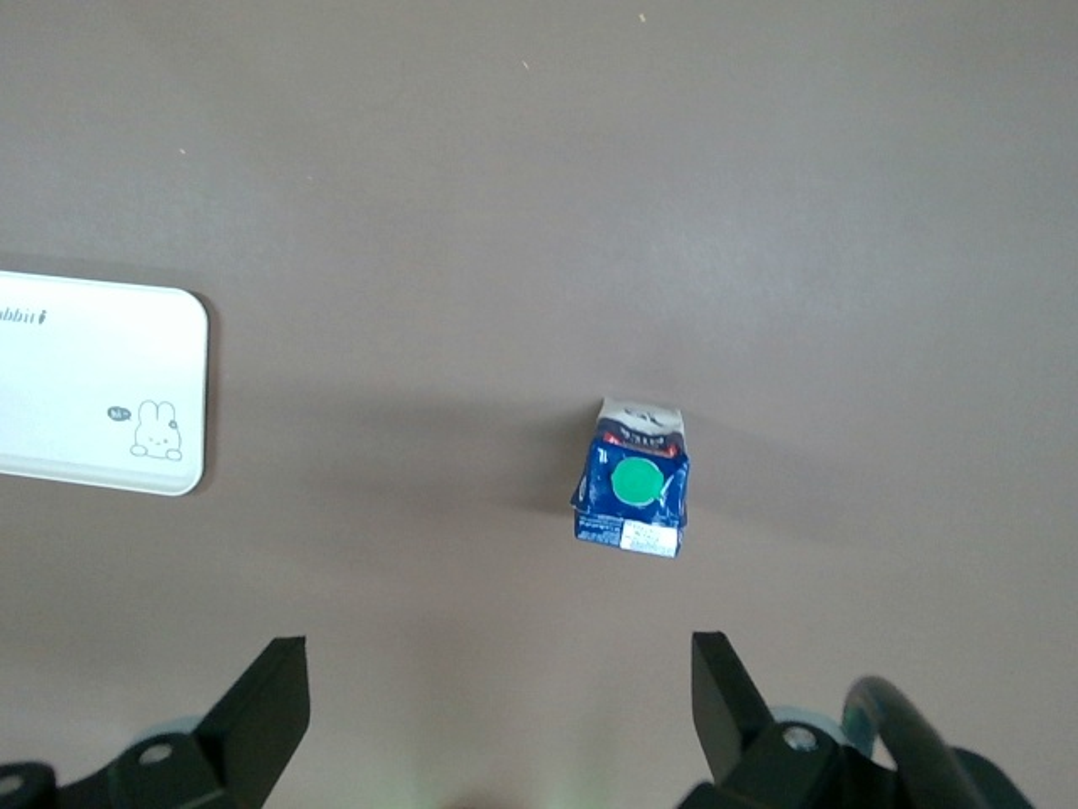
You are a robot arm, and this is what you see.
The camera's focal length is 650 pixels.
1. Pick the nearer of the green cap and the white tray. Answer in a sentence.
For the green cap versus the white tray, closer to the camera is the green cap.
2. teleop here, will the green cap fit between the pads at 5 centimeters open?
yes
